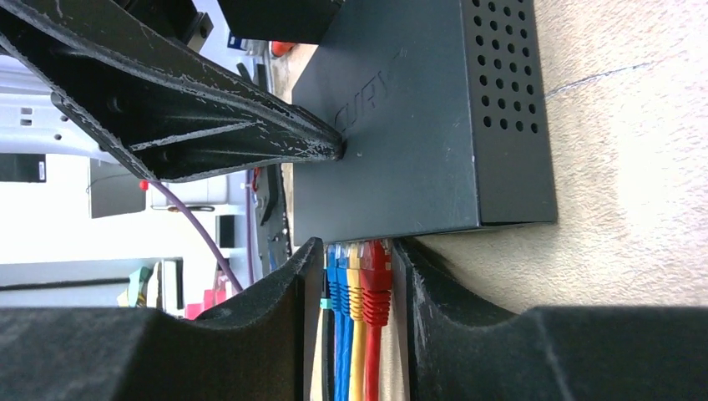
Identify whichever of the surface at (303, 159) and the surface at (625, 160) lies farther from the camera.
the surface at (303, 159)
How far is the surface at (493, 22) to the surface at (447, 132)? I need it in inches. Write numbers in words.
one inch
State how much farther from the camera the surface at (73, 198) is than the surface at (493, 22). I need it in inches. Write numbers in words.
eighty-seven inches
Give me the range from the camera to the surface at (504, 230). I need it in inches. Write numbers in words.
four inches
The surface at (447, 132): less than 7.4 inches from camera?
yep
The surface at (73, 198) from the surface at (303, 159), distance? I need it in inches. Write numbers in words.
one hundred eleven inches
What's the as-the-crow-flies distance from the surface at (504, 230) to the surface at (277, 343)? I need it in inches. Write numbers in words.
three inches
